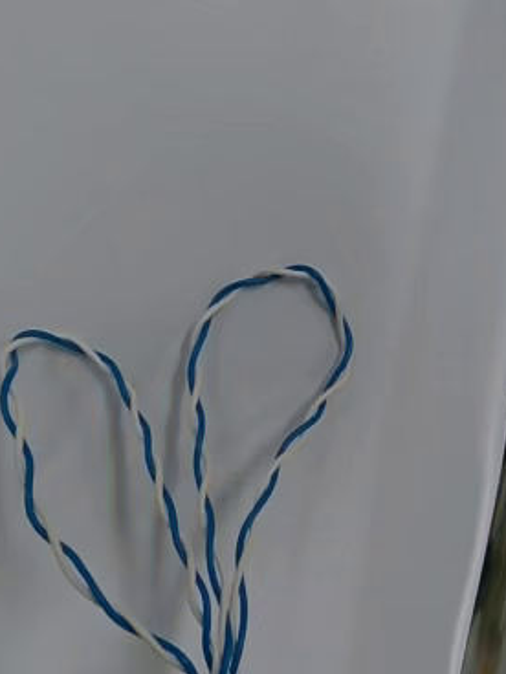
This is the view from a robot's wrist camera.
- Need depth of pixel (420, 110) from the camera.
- 13.0 cm
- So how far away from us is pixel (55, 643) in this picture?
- 12.4 cm
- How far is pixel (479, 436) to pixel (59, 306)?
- 8.2 cm
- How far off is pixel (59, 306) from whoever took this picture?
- 11.9 cm
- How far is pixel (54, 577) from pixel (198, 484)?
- 3.0 cm
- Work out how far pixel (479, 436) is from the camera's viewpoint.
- 13.9 cm
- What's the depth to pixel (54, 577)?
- 12.3 cm
